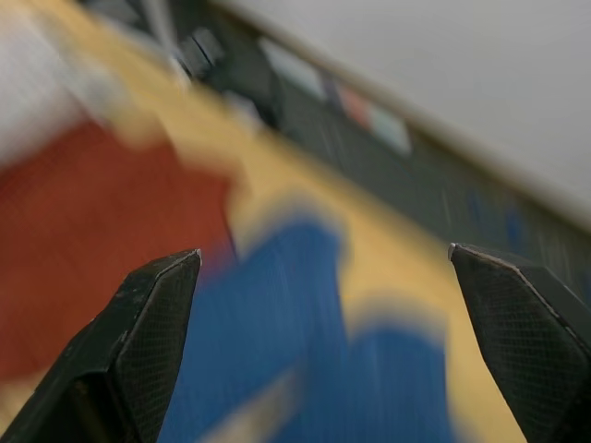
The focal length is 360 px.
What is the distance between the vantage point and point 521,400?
73mm

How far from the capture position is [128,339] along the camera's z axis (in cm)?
6.2

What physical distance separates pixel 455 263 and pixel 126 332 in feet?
0.284

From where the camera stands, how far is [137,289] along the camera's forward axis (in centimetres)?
7.3

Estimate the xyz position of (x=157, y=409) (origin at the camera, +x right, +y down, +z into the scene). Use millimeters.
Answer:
(-28, 38, 72)

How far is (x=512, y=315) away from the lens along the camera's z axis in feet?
0.248

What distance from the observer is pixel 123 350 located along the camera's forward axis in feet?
0.198

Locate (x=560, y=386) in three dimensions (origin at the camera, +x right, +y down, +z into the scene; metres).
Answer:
(0.046, 0.029, 0.062)

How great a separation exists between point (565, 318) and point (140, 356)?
0.075m

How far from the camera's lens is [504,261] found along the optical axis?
0.080m

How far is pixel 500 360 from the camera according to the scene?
0.080 meters

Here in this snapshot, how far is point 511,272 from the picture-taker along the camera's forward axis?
0.251 ft

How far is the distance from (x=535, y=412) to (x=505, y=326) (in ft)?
0.055

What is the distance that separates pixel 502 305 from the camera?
0.080 m

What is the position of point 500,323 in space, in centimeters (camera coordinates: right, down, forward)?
(4.6, 2.4, 8.1)

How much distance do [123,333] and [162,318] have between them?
0.52 inches

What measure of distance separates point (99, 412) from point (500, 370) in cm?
8.1
